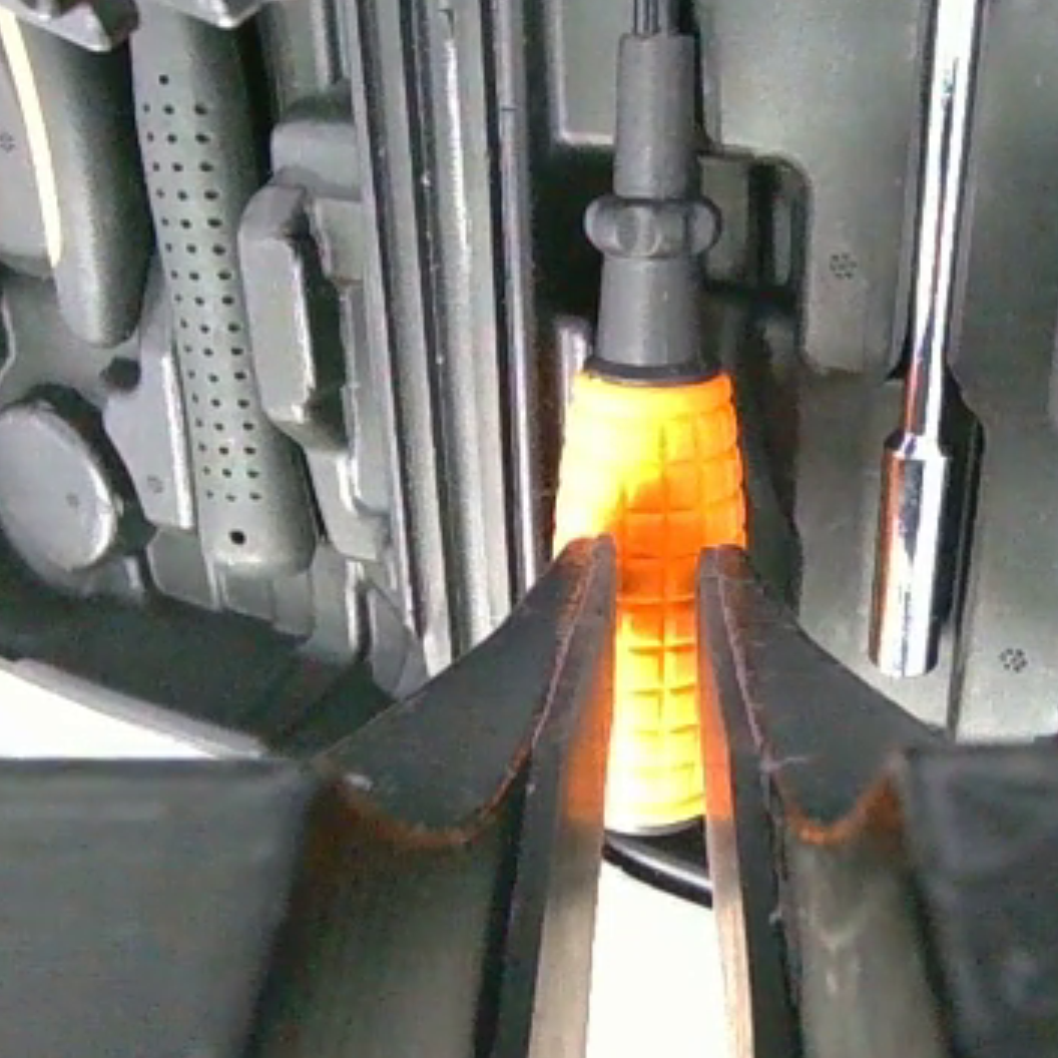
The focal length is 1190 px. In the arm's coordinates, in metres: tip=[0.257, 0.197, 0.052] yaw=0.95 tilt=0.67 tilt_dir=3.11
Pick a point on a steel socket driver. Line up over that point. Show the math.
Steel socket driver: at (936, 326)
Spot straight below the gripper: (654, 566)
Offset right in the picture ≈ 0.030 m
Offset up in the picture ≈ 0.032 m
Picture right, in the arm's axes = (cos(yaw), sin(yaw)) = (cos(0.95), sin(0.95)) = (0.582, 0.813)
Picture up, in the arm's axes = (-sin(yaw), cos(yaw)) = (-0.813, 0.582)
Move = offset right · picture right + offset up · picture up = 0.030 · (0.582, 0.813) + 0.032 · (-0.813, 0.582) = (-0.009, 0.043) m
New position = tip + move = (0.257, 0.197) + (-0.009, 0.043) = (0.248, 0.240) m
Length of the move = √((-0.009)² + 0.043²) = 0.044 m
Lined up already (within 0.02 m)? 0.044 ≥ 0.02, so no
